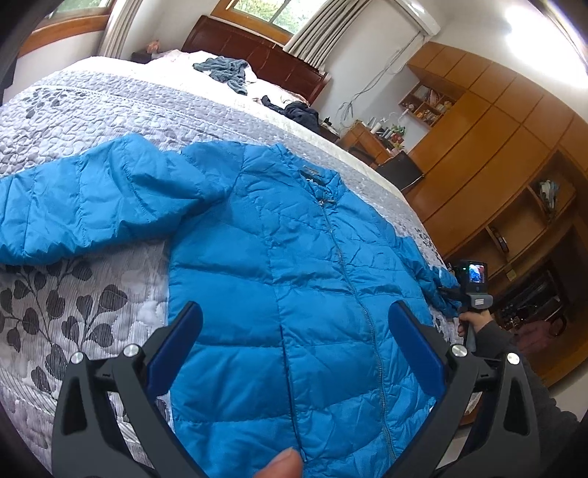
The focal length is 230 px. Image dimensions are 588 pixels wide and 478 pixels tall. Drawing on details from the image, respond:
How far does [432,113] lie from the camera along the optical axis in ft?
7.36

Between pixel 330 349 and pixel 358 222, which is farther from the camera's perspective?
pixel 358 222

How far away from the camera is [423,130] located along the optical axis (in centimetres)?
251.7

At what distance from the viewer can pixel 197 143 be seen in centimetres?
28.9

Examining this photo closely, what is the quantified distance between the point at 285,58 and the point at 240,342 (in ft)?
10.00

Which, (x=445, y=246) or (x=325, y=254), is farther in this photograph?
(x=445, y=246)

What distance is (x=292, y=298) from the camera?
0.741 ft

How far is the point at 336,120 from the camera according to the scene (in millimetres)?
2932

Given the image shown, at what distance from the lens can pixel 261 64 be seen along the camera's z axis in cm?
213.3

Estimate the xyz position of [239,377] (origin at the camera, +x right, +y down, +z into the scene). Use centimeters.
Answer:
(-4.4, 10.7, 15.1)

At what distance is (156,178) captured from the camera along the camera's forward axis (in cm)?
18.8

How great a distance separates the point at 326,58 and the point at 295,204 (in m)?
2.99

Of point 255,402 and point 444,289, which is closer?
point 255,402

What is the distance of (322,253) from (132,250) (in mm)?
238

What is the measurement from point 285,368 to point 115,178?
0.834 feet

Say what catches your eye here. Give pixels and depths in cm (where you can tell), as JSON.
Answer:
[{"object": "bed", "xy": [110, 121]}, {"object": "blue jacket", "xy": [294, 265], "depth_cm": 26.1}]

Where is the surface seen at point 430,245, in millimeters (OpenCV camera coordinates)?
(529, 11, 764)

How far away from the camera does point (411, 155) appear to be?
1.92 meters
